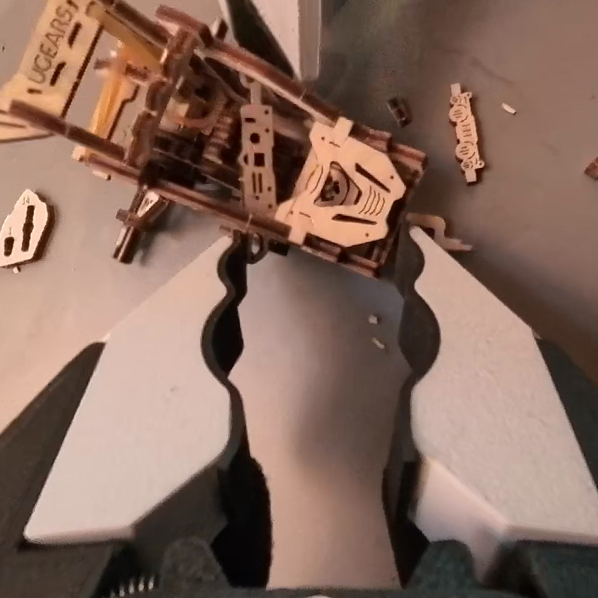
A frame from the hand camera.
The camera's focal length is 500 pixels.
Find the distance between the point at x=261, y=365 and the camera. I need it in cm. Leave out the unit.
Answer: 16.4
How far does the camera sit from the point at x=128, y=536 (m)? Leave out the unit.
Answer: 0.064
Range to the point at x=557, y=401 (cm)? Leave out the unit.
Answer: 7.8
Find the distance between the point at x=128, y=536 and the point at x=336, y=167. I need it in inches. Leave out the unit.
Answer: 3.9
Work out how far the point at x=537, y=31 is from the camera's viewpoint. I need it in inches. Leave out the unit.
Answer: 5.9
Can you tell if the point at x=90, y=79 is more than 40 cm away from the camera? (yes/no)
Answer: No.
